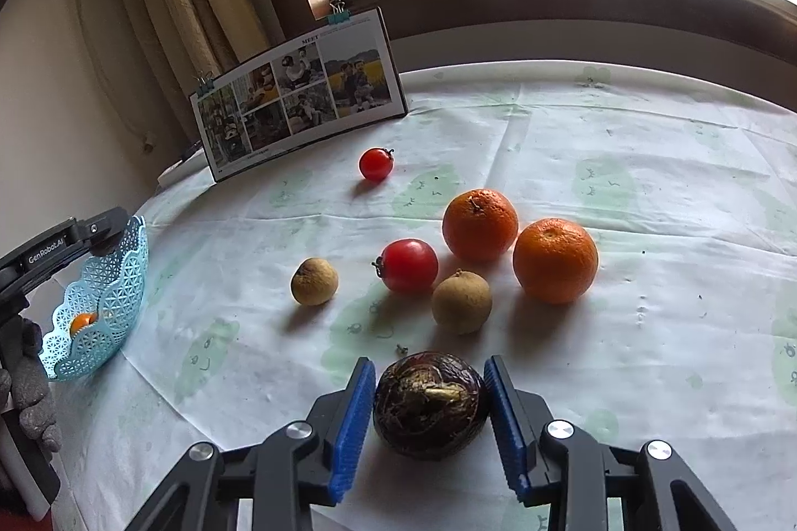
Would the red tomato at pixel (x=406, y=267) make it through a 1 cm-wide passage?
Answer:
no
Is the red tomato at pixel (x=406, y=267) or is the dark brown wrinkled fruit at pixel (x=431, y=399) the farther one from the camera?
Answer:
the red tomato
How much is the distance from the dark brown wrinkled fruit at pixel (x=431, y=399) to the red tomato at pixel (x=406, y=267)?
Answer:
about 7.7 cm
